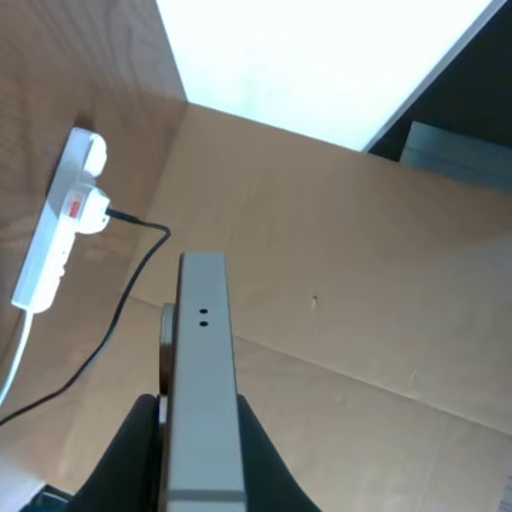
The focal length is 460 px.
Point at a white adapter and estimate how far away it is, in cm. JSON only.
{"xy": [76, 204], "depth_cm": 47.2}
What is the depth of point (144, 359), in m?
0.899
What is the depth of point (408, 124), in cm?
72.4
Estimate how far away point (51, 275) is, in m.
0.516
